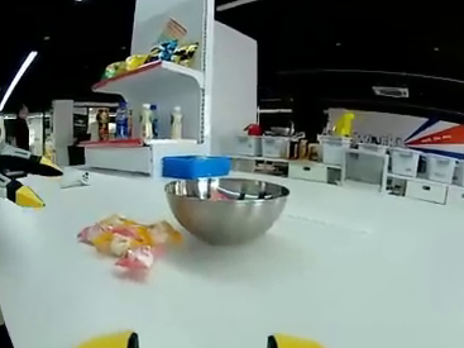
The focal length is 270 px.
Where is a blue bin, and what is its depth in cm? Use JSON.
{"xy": [194, 166], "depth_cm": 107.9}
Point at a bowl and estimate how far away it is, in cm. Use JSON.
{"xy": [228, 206], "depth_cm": 33.8}
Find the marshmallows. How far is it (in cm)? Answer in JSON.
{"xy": [127, 242], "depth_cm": 37.2}
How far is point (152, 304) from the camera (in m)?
0.262
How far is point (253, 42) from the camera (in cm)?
341.1
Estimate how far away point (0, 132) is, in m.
0.316
